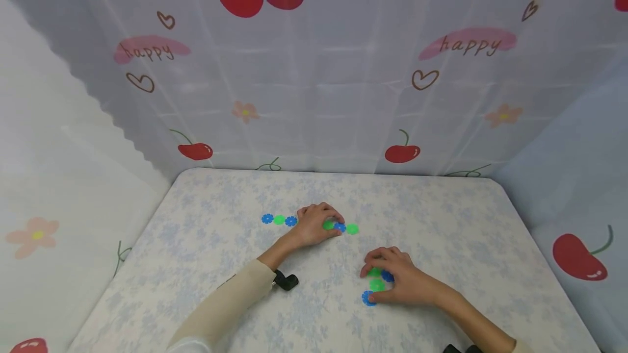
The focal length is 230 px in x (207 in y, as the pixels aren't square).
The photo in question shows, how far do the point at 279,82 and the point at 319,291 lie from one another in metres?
0.517

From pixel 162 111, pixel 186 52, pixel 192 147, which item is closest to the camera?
pixel 186 52

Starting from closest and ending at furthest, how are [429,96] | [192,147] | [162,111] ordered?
[429,96], [162,111], [192,147]

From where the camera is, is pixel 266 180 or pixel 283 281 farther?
pixel 266 180

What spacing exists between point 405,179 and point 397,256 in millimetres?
308

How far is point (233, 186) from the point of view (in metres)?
0.732

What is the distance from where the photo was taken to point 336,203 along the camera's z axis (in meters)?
0.666

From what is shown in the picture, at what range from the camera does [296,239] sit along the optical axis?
1.642 ft

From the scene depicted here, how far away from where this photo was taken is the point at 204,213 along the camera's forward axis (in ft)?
2.194

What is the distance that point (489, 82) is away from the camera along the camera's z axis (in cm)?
47.9

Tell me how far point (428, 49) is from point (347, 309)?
0.585 m

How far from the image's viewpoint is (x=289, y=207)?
667 millimetres

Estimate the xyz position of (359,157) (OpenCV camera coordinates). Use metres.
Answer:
(0.141, -0.063, 0.693)

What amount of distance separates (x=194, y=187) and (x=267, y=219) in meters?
0.277

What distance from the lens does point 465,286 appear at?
1.652 feet

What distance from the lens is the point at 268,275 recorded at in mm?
466

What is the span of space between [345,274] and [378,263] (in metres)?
0.090

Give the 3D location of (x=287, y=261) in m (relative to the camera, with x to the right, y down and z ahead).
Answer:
(-0.059, 0.228, 0.566)

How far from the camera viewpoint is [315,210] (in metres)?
0.584

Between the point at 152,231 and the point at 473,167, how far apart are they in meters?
0.931

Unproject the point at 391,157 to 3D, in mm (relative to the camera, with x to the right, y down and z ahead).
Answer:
(233, -62, 684)

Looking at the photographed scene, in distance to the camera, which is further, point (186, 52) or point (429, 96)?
point (429, 96)

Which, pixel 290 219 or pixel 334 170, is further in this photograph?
pixel 334 170
